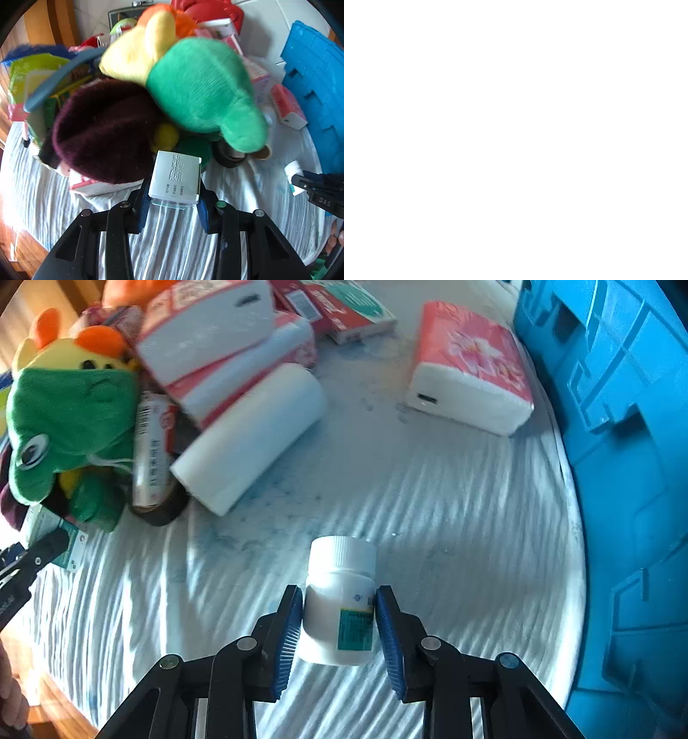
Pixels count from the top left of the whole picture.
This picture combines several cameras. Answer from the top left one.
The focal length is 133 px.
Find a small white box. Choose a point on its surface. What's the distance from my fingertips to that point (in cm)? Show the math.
Where the fingertips would meet: at (171, 180), depth ≈ 13.1 cm
Small white box: at (175, 176), depth ≈ 8.7 cm
Ahead = object depth - fingertip depth = 8.7 - 13.1 = -4.4 cm
Right of the fingertips ≈ 0.3 cm
Down from the fingertips ≈ -1.4 cm
Straight-line distance = sqrt(ahead^2 + right^2 + down^2) = sqrt((-4.4)^2 + 0.3^2 + (-1.4)^2) = 4.6 cm
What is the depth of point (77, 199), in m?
0.11
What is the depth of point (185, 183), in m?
0.08
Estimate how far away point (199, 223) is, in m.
0.11
